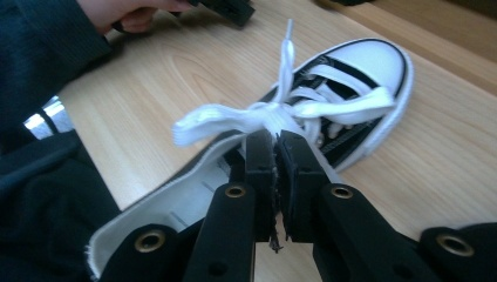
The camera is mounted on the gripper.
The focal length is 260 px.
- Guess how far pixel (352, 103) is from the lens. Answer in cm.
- 13.3 cm
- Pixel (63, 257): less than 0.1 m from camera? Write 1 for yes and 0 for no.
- 0
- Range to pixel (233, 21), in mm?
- 273 mm
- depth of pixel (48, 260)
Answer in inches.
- 8.1 in
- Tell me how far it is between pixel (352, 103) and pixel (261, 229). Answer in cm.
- 8.6 cm
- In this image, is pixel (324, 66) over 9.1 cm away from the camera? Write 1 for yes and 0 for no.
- 1
